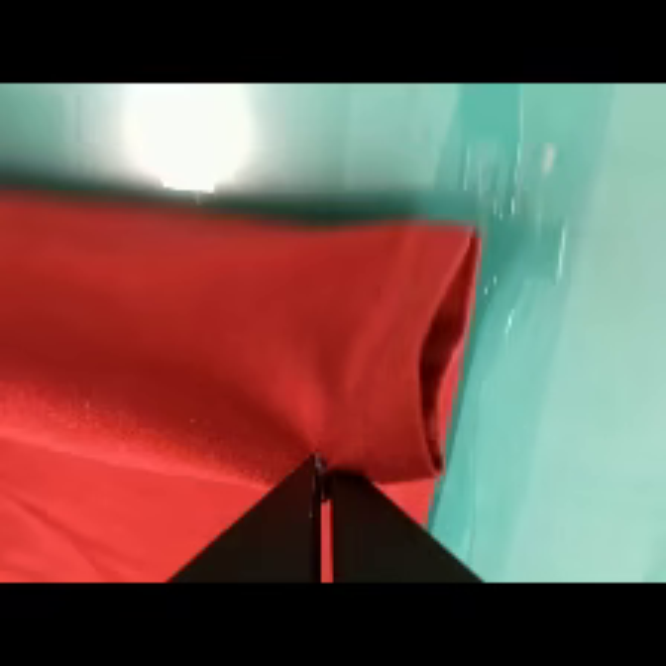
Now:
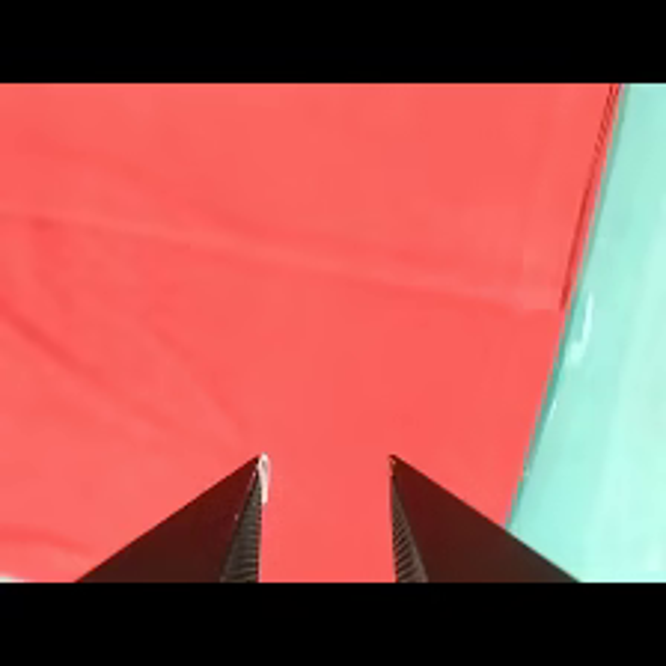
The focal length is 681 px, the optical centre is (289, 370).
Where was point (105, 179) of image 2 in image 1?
out of view
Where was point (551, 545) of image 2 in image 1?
out of view
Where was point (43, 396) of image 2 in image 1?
out of view
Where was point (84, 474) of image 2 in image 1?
out of view
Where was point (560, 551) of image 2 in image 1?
out of view
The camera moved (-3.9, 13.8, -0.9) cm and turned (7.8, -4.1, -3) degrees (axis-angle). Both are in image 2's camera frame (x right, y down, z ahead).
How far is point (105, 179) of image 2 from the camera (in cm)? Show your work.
Same point in image 1: out of view, so can't triangulate
Depth by eye ≈ 35.2 cm
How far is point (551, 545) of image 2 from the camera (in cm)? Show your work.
Same point in image 1: out of view, so can't triangulate
Depth by eye ≈ 33.8 cm
